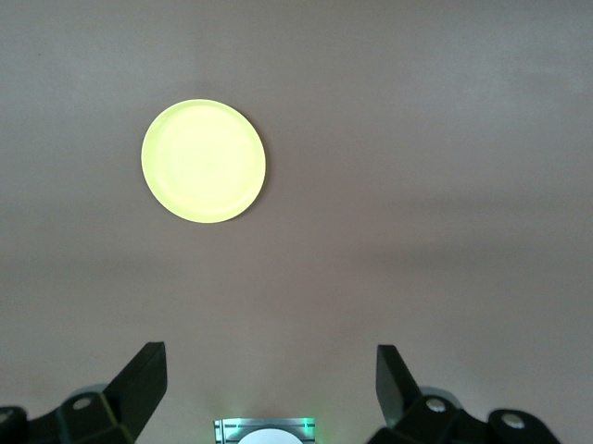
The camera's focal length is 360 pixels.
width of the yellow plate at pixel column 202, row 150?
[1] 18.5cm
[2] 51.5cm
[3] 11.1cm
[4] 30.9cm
1

